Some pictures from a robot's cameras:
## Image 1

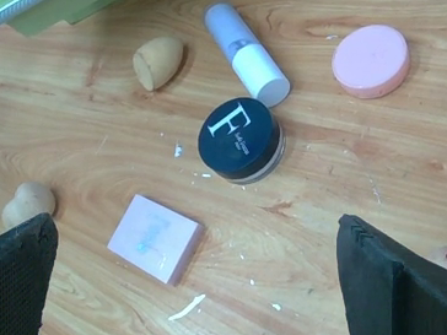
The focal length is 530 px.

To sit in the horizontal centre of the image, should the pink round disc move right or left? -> left
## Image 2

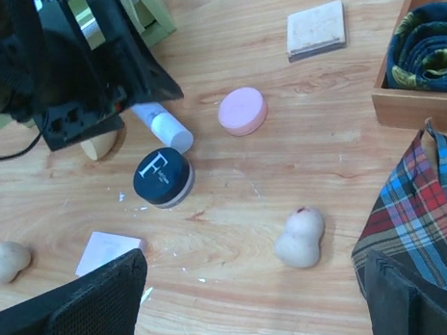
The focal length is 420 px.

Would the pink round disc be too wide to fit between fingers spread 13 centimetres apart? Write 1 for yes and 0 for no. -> 0
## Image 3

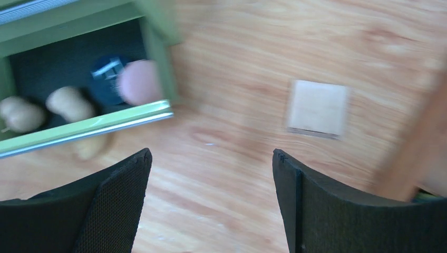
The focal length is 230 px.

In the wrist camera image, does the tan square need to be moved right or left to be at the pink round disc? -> left
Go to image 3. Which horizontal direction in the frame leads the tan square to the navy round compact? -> left
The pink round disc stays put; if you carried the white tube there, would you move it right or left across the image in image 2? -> right
